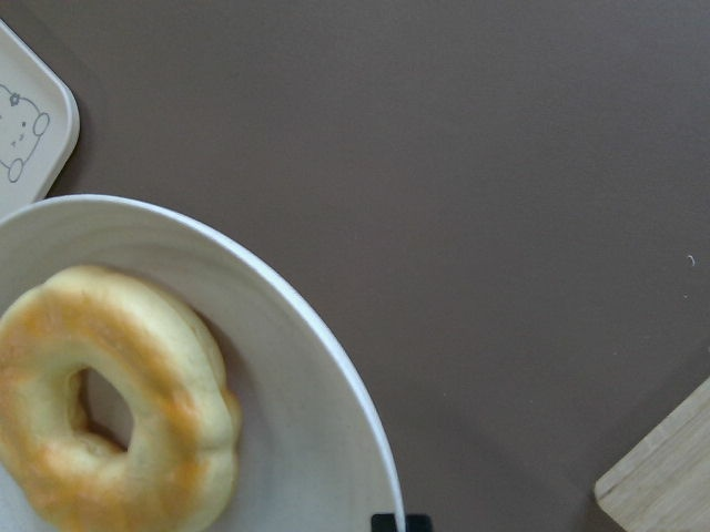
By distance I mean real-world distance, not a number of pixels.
straight-line distance the spot at pixel (424, 482) to the spot at pixel (247, 100):
24.1 cm
the spot at pixel (33, 36) to the spot at pixel (92, 244) dist:
27.6 cm
estimated 3D distance, the spot at pixel (122, 112) to the spot at pixel (462, 317):
25.7 cm
the spot at pixel (92, 244) depth estimate:
18.6 cm
the spot at pixel (424, 482) camera depth:
27.8 cm
nearer the camera, the spot at pixel (462, 317) or the spot at pixel (33, 36):
The spot at pixel (462, 317)
